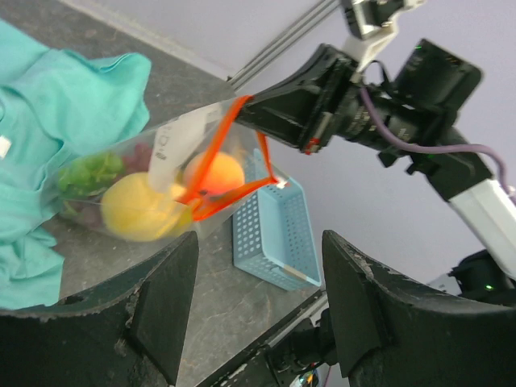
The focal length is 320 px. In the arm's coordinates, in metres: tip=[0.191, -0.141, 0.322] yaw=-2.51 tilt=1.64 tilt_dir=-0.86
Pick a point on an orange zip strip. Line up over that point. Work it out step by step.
Orange zip strip: at (214, 154)
Spot straight below the gripper: (9, 370)
Error right in the image ≈ 0.020 m
Error up in the image ≈ 0.145 m
Image right, in the arm's axes = (cos(yaw), sin(yaw)) = (cos(-2.51), sin(-2.51)) = (-0.807, -0.590)
Image up, in the arm's axes = (-sin(yaw), cos(yaw)) = (0.590, -0.807)
Move = error right · image right + error up · image up = 0.020 · (-0.807, -0.590) + 0.145 · (0.590, -0.807) = (0.069, -0.129) m
Goal = tip + move = (0.191, -0.141) + (0.069, -0.129) = (0.260, -0.270) m
Distance to move = √(0.069² + (-0.129)²) = 0.146 m
Lined up before moving (within 0.02 m)? 0.146 ≥ 0.02, so no
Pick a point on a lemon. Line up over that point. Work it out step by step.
Lemon: at (142, 205)
Spot straight below the gripper: (9, 370)
Error right in the image ≈ 0.007 m
Error up in the image ≈ 0.123 m
Image right, in the arm's axes = (cos(yaw), sin(yaw)) = (cos(-2.51), sin(-2.51)) = (-0.807, -0.590)
Image up, in the arm's axes = (-sin(yaw), cos(yaw)) = (0.590, -0.807)
Move = error right · image right + error up · image up = 0.007 · (-0.807, -0.590) + 0.123 · (0.590, -0.807) = (0.067, -0.103) m
Goal = tip + move = (0.191, -0.141) + (0.067, -0.103) = (0.258, -0.244) m
Distance to move = √(0.067² + (-0.103)²) = 0.123 m
Lined up before moving (within 0.02 m)? 0.123 ≥ 0.02, so no
